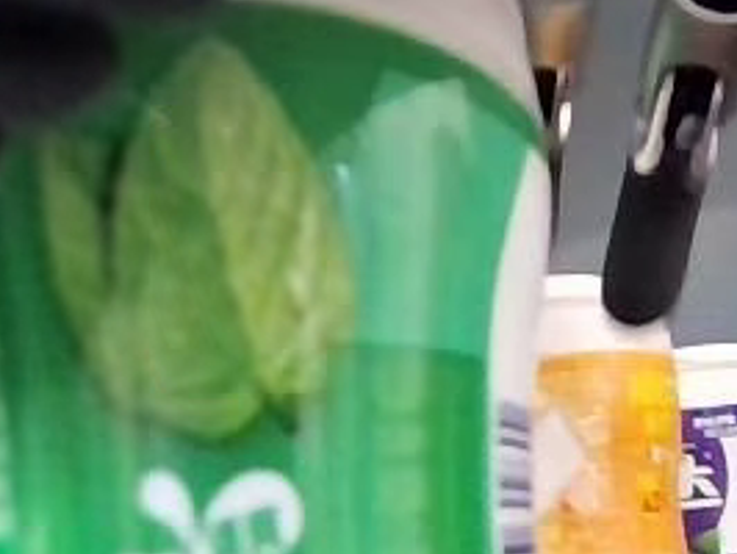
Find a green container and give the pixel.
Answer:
(272, 552)

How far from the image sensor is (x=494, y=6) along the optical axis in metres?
0.07

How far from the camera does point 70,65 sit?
6.0 centimetres

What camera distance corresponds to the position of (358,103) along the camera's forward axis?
0.06 m

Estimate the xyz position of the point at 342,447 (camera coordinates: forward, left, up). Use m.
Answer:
(0.058, 0.002, -0.011)

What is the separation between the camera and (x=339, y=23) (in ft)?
0.21

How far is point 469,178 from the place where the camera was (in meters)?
0.07

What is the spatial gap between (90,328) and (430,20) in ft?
0.11

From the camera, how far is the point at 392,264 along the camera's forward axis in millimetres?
62

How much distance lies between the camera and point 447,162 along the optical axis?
0.07 metres

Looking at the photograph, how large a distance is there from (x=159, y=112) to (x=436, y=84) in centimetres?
2.0

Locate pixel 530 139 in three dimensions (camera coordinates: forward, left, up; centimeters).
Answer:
(7.2, -1.3, 1.1)

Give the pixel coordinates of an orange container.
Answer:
(616, 502)

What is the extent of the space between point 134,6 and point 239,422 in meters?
0.03

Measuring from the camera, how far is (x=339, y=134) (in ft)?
0.20
